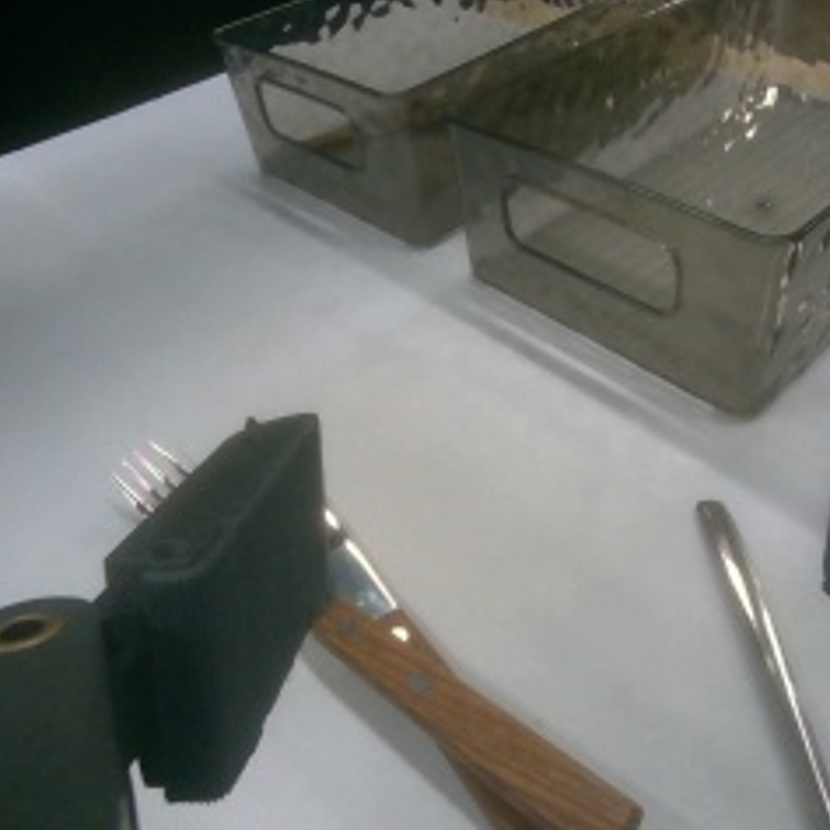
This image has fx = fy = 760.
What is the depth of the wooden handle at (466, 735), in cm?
16.5
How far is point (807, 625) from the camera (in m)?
0.216
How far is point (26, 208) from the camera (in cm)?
43.4
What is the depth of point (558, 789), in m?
0.169
